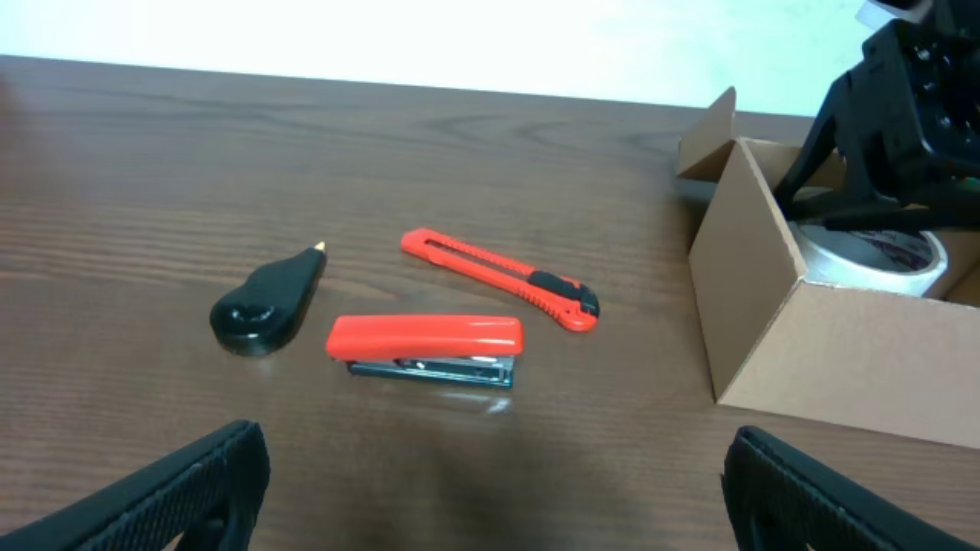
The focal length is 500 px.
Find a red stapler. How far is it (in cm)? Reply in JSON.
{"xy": [423, 346], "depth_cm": 25.6}
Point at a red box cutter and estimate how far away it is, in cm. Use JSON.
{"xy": [559, 296], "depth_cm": 31.9}
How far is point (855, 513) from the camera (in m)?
0.06
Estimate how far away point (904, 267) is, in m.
0.26
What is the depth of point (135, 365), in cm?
27.2
